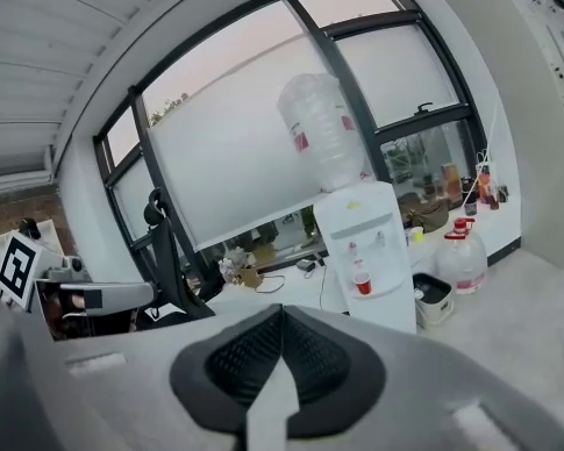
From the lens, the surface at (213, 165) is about 1.337 m away.
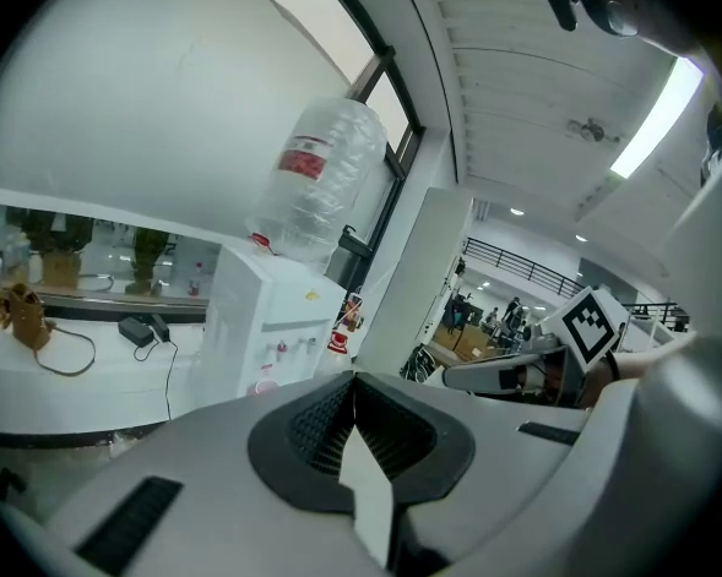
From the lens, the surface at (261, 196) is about 0.408 m away.
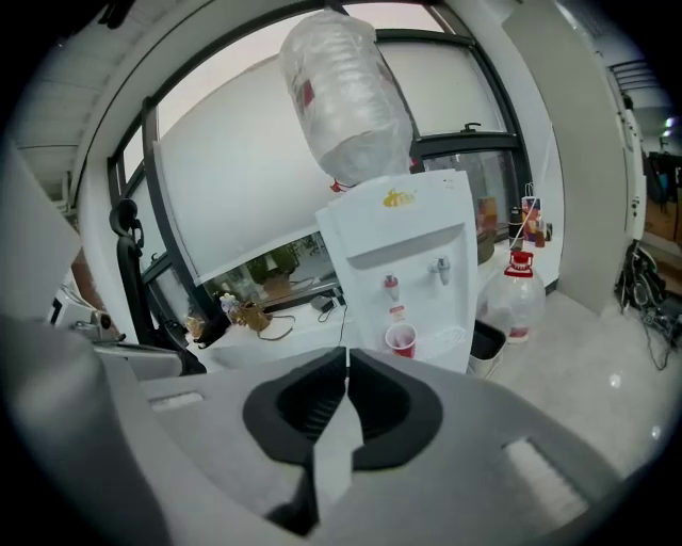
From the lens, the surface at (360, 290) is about 0.334 m away.
